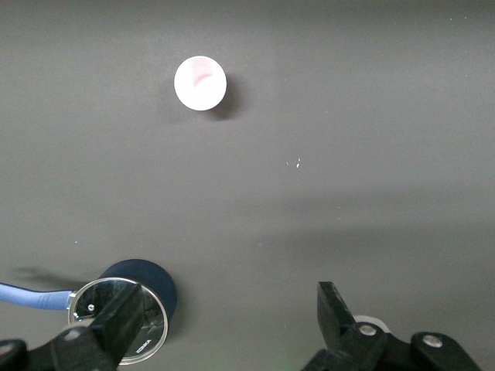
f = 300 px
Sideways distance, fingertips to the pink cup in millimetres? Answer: 64 millimetres to the left
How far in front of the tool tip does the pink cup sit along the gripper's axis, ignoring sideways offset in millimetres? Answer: ~301 millimetres
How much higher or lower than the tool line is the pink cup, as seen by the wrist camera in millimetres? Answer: 195 millimetres up
